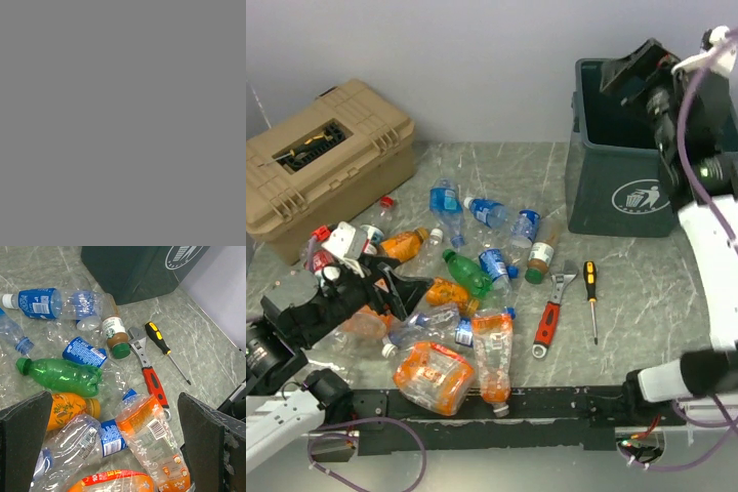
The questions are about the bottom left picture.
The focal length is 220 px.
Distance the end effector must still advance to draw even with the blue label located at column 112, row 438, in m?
0.063
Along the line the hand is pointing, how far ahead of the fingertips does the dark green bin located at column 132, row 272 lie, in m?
0.426
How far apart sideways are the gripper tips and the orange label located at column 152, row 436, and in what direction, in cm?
5.6 to the right
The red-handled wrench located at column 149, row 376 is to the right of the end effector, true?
yes
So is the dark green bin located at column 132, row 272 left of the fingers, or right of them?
right
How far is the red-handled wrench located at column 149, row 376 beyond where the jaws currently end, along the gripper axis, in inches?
9.3
